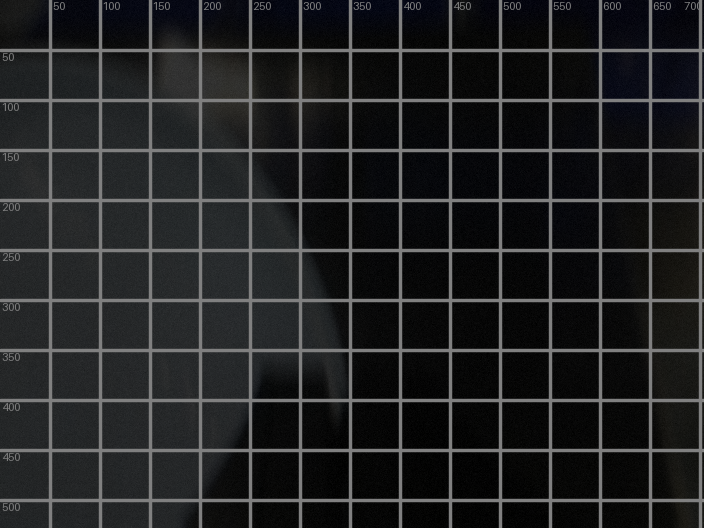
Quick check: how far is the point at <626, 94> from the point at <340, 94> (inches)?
Roughly 29.9 inches
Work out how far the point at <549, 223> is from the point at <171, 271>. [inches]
Roughly 12.7 inches
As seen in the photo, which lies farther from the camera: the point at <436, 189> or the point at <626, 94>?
The point at <626, 94>
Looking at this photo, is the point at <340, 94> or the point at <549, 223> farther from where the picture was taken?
The point at <340, 94>
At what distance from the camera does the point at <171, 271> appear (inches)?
Roughly 5.9 inches
